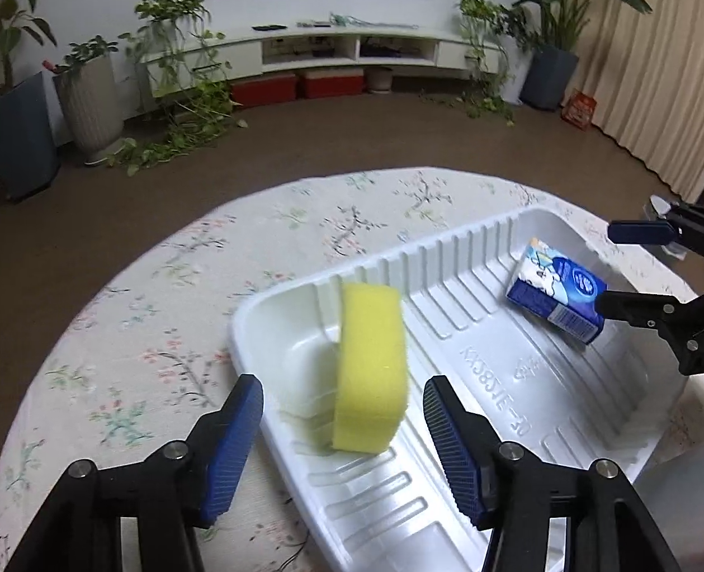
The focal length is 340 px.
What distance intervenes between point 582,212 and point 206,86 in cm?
138.5

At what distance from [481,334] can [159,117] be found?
1.69 meters

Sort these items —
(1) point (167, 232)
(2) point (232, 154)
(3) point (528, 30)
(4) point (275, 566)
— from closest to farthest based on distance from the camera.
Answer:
1. (4) point (275, 566)
2. (1) point (167, 232)
3. (2) point (232, 154)
4. (3) point (528, 30)

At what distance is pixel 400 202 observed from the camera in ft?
0.93

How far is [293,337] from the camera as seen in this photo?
7.42 inches

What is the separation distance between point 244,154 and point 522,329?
4.078 ft

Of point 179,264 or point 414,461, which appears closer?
point 414,461

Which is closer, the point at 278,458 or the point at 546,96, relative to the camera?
the point at 278,458

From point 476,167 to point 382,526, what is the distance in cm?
138.1

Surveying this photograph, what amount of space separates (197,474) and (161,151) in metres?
1.46

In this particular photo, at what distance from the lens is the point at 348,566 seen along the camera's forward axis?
9.4cm

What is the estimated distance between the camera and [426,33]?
57.99 inches

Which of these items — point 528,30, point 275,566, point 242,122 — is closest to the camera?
point 275,566

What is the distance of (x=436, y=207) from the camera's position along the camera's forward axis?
0.937 ft

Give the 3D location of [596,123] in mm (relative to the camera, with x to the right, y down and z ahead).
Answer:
(1971, -1317, 2031)

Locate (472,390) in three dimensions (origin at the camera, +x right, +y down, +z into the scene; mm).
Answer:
(67, 58, 178)

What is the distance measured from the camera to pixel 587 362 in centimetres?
19.2

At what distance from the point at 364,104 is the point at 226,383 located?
68.68 inches

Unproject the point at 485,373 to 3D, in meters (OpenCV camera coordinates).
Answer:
(0.078, 0.050, 0.185)

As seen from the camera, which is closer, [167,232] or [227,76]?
[167,232]

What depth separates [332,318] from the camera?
19.7cm

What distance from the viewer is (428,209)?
281mm

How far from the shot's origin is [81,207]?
3.229ft
